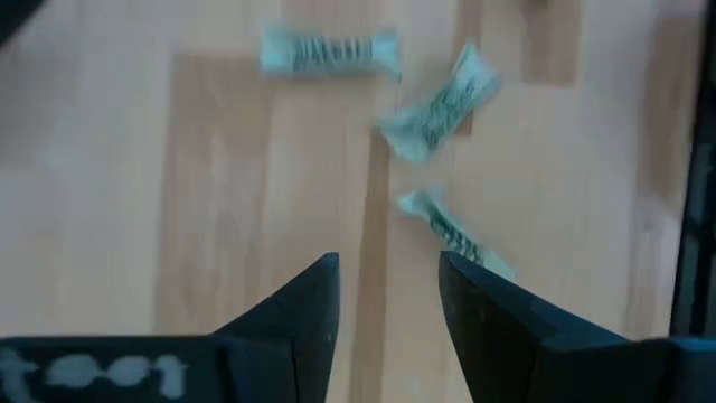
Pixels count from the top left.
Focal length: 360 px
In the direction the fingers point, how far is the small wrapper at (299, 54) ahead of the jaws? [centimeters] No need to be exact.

7 centimeters

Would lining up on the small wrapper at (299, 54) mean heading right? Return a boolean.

False

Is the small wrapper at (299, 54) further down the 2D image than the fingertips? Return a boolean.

False

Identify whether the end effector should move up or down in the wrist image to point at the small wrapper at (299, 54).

Up

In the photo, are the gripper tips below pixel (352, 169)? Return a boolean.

True

